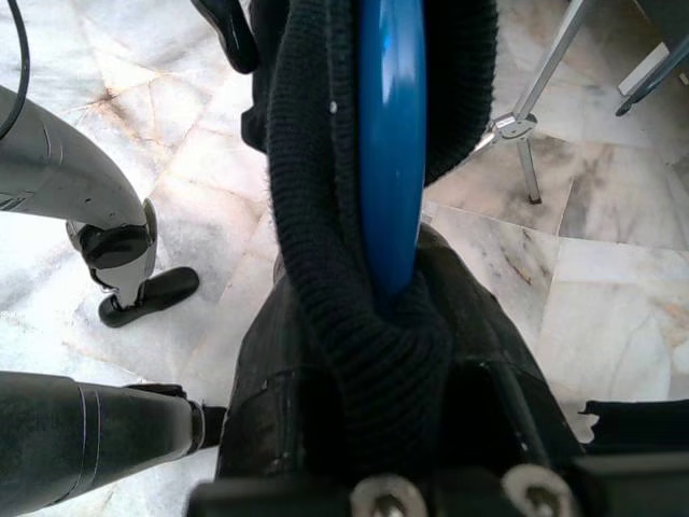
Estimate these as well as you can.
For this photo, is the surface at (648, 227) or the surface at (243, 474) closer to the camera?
the surface at (243, 474)

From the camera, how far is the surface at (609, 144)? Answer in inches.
47.4 inches

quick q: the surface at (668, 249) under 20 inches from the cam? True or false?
false

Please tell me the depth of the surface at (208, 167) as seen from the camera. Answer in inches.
39.5 inches

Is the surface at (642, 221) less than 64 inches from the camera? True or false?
true

